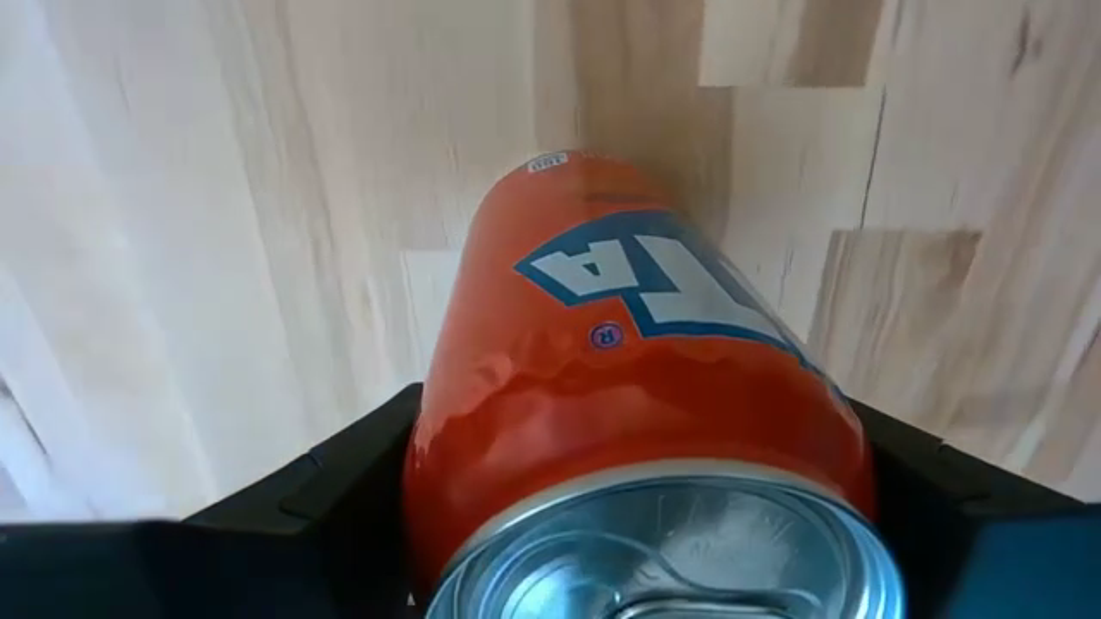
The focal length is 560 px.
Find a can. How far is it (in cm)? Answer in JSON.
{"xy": [637, 482], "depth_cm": 6.2}
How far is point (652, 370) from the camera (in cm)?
6.8
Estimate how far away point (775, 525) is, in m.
0.066
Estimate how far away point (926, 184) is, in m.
0.157
